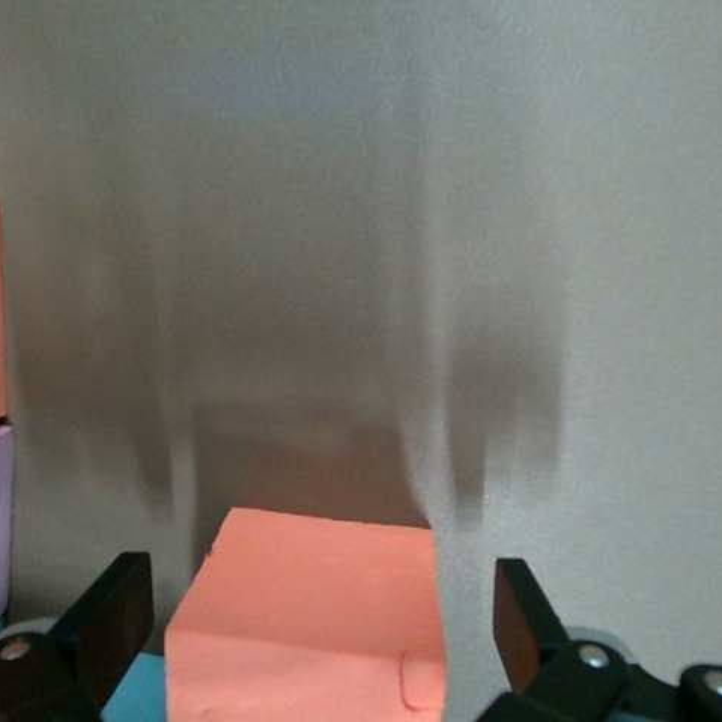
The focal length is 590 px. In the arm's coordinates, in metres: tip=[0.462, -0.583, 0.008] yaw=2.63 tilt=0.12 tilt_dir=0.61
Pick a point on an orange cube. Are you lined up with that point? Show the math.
Orange cube: at (312, 617)
Going straight down, the gripper lands at: (324, 587)
Gap right in the picture ≈ 0.001 m
Gap up in the picture ≈ 0.016 m (as if seen from straight overhead; perspective puts the point's pixel below the landing spot)
Picture right, in the arm's axes = (cos(yaw), sin(yaw)) = (cos(2.63), sin(2.63)) = (-0.872, 0.490)
Picture up, in the arm's axes = (-sin(yaw), cos(yaw)) = (-0.490, -0.872)
Move = gap right * picture right + gap up * picture up = 0.001 * (-0.872, 0.490) + 0.016 * (-0.490, -0.872) = (-0.009, -0.013) m
New position = tip + move = (0.462, -0.583) + (-0.009, -0.013) = (0.453, -0.596) m
Distance to move = sqrt((-0.009)^2 + (-0.013)^2) = 0.016 m
Lined up (within 0.02 m)? 0.016 < 0.02, so yes
